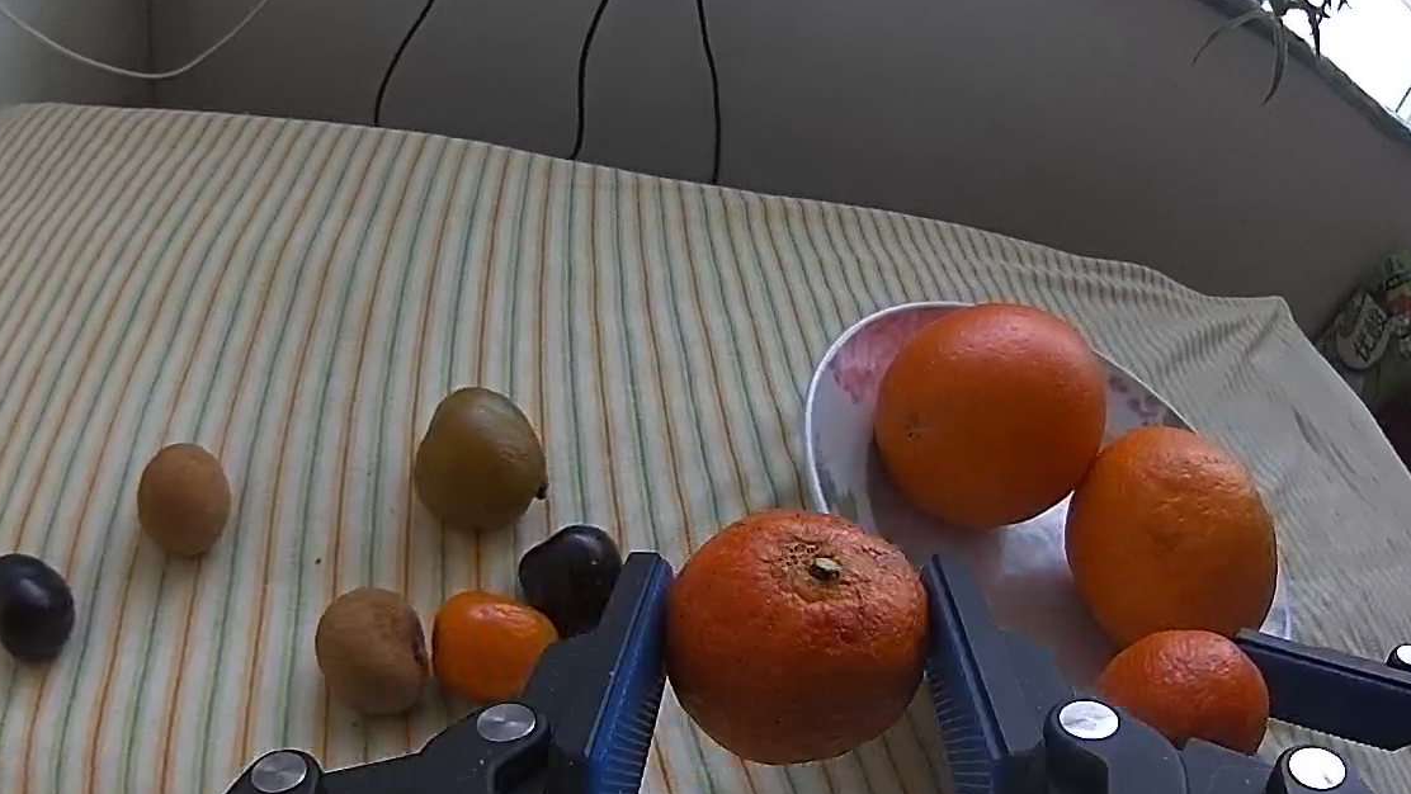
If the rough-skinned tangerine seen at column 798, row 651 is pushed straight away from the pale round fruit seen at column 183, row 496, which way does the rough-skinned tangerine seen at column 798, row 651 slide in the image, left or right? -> Right
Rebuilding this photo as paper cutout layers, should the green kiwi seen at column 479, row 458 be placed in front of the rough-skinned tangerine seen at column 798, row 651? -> No
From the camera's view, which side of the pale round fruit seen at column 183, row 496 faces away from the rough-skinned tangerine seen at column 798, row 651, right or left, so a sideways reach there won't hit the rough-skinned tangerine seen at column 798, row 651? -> Left
